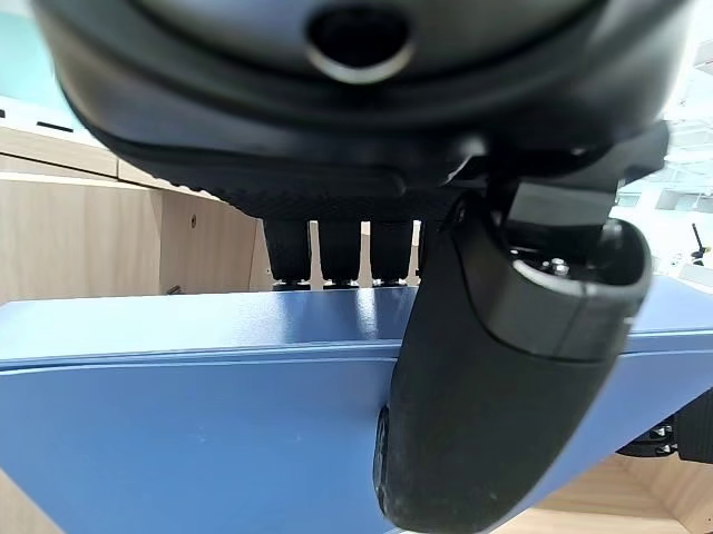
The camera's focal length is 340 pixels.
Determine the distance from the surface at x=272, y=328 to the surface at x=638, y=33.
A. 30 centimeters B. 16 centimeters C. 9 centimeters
C
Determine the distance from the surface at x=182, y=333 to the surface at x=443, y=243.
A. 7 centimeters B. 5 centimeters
A
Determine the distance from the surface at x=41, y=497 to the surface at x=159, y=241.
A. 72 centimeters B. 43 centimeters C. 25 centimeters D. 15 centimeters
D
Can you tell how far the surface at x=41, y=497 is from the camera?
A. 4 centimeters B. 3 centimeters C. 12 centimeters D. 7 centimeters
C
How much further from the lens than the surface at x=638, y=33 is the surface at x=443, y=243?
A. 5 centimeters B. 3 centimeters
B
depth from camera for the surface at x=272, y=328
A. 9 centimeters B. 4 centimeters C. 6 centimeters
A
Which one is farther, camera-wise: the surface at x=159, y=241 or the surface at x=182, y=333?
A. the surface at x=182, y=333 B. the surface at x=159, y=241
B
